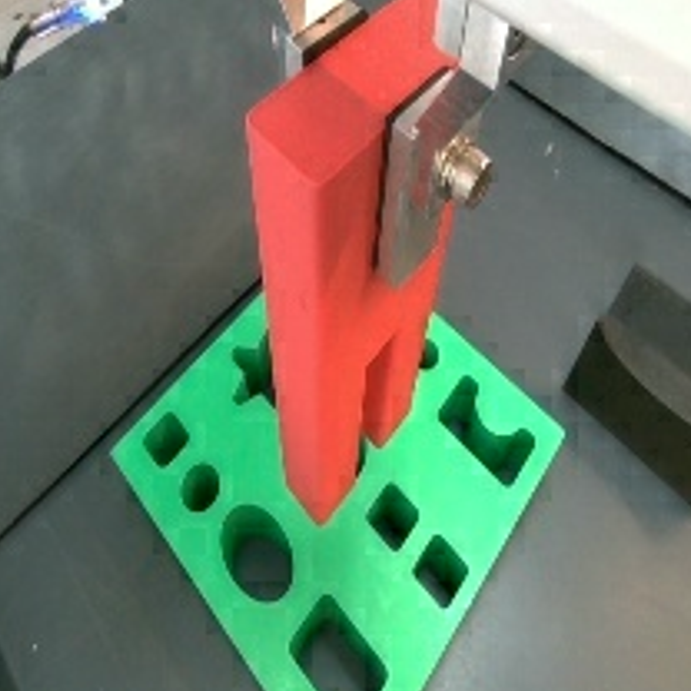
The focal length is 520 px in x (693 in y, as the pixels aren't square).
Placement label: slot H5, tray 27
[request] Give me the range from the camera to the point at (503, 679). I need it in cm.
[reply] 35.3 cm
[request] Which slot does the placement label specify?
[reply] The placement label specifies slot H5.
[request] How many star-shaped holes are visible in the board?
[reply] There is one star-shaped hole visible.
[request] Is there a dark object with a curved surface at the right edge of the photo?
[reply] Yes, there is.
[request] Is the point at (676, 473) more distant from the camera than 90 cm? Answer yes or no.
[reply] No
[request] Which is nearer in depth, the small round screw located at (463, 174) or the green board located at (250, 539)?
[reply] The small round screw
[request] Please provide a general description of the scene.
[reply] A metal gripper holds a tall red object with two prongs above a green board that contains holes of various shapes. The board rests on a dark grey surface, and a dark block with a curved face lies to the right.
